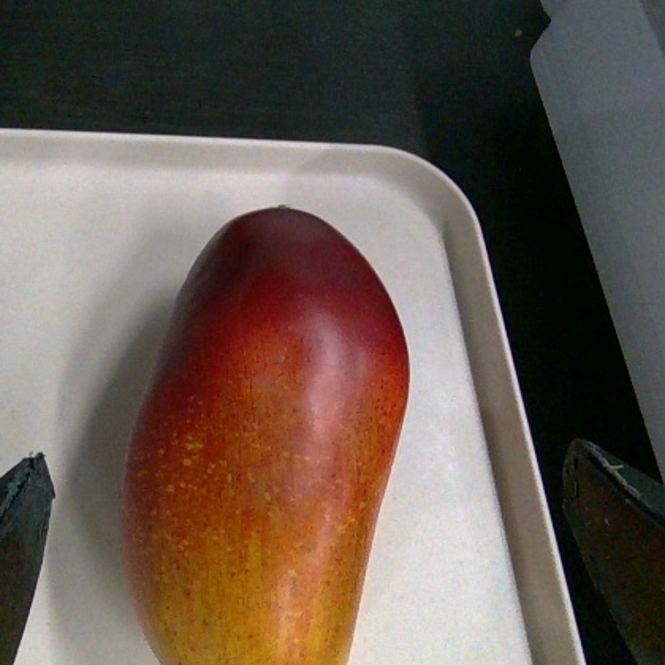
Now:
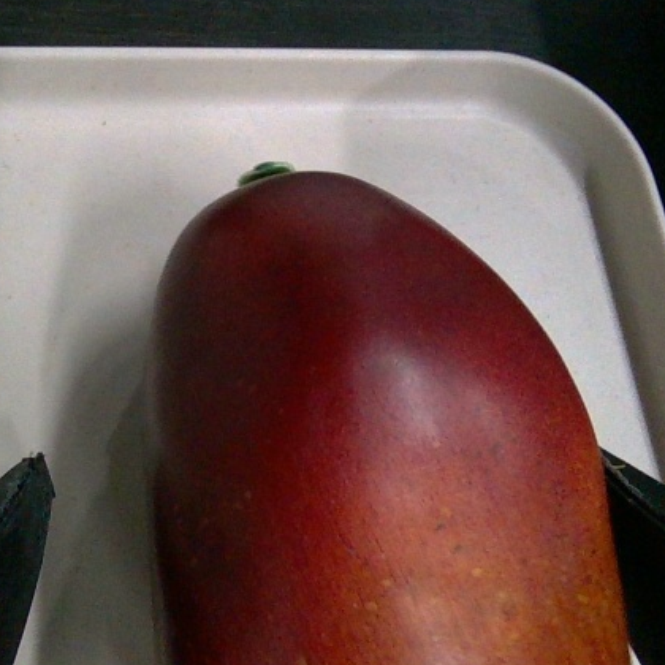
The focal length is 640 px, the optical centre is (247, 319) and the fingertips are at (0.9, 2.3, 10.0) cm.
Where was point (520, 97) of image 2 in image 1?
[400, 175]
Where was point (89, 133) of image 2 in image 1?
[115, 187]
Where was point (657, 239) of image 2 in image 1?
[481, 271]
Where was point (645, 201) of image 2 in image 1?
[475, 246]
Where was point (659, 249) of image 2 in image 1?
[482, 277]
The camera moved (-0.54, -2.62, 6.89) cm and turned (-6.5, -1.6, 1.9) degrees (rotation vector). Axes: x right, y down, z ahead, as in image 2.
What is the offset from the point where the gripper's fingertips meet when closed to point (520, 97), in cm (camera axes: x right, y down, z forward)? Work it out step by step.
Same point in image 1: (400, 175)
Lens distortion: small
With the camera's turn undone = (400, 175) rotated by (6.5, 1.6, -1.9) degrees = (418, 89)
Disparity in x = 418 − 520 = -102 px
Pixels from centre = 418 − 247 = 171 px
Depth = (focal length × move right − pixels from centre × move ahead) ÷ disparity = (640 × (-0.54) − 171 × 6.89) ÷ (-102) = (-345.6 − 1178.19) ÷ (-102) = -1523.79 ÷ (-102) = 14.9 cm
Right of the camera = (x − centre x) × depth ÷ focal length = (520 − 247) × 14.9 ÷ 640 = 6.4 cm
Down from the camera = (y − centre y) × depth ÷ focal length = (97 − 319) × 14.9 ÷ 640 = -5.2 cm
From the fingertips = (right, down, depth) − fingertips = (6.4, -5.2, 14.9) − (0.9, 2.3, 10.0) = (5.5, -7.5, 4.9) cm
Would closing now pinch that exact spot? no
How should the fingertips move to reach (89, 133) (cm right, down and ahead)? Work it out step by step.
Same point in image 1: (115, 187)
Lens distortion: small
With the camera's turn undone = (115, 187) rotated by (6.5, 1.6, -1.9) degrees = (124, 114)
Disparity in x = 124 − 89 = 35 px
Pixels from centre = 124 − 247 = -123 px
Depth = (focal length × move right − pixels from centre × move ahead) ÷ disparity = (640 × (-0.54) − (-123) × 6.89) ÷ 35 = (-345.6 − (-847.47)) ÷ 35 = 501.87 ÷ 35 = 14.3 cm
Right of the camera = (x − centre x) × depth ÷ focal length = (89 − 247) × 14.3 ÷ 640 = -3.5 cm
Down from the camera = (y − centre y) × depth ÷ focal length = (133 − 319) × 14.3 ÷ 640 = -4.2 cm
From the fingertips = (right, down, depth) − fingertips = (-3.5, -4.2, 14.3) − (0.9, 2.3, 10.0) = (-4.4, -6.5, 4.3) cm
Would closing now pinch that exact spot? no
